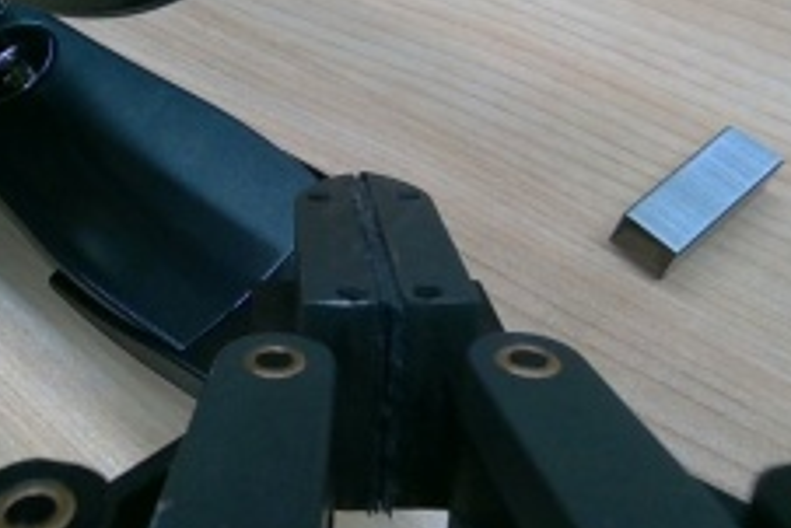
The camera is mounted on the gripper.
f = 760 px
A gripper closing on the small silver block seen at <687, 204> needs an opening of about 1.2 centimetres.
Tip to tip, the small silver block seen at <687, 204> measures about 3.5 centimetres.
